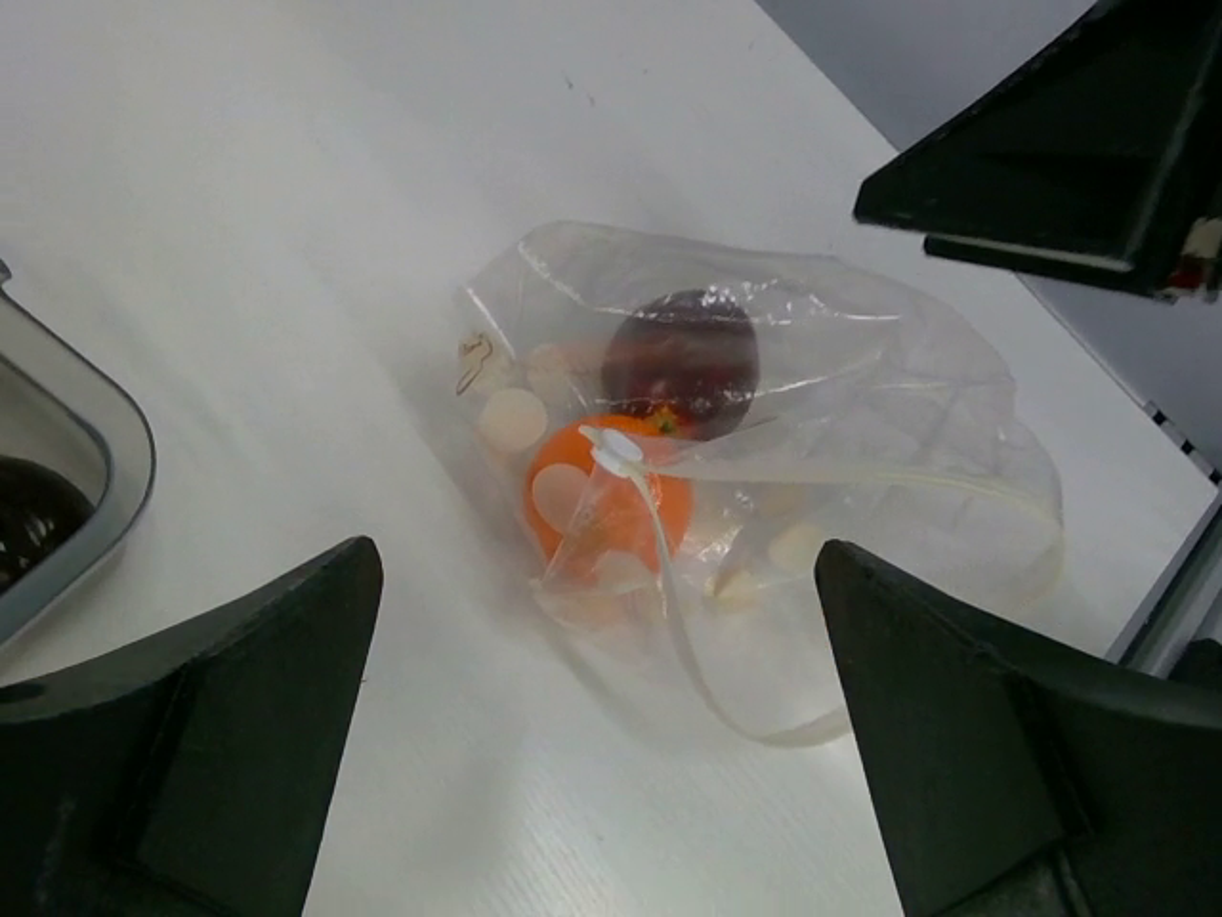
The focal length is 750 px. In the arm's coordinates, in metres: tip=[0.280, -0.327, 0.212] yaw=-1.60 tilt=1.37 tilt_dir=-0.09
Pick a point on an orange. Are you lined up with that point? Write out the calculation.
Orange: pixel (621, 526)
Spot straight below the gripper: (467, 718)
Gap right in the image ≈ 0.048 m
Gap up in the image ≈ 0.068 m
Image right, in the arm's axes = (cos(yaw), sin(yaw)) = (cos(-1.60), sin(-1.60)) = (-0.029, -1.000)
Image up, in the arm's axes = (-sin(yaw), cos(yaw)) = (1.000, -0.029)
Move = gap right * image right + gap up * image up = 0.048 * (-0.029, -1.000) + 0.068 * (1.000, -0.029) = (0.067, -0.050) m
New position = tip + move = (0.280, -0.327) + (0.067, -0.050) = (0.347, -0.377) m
Length of the move = sqrt(0.067^2 + (-0.050)^2) = 0.084 m
Lined up (within 0.02 m)? 0.084 >= 0.02, so no
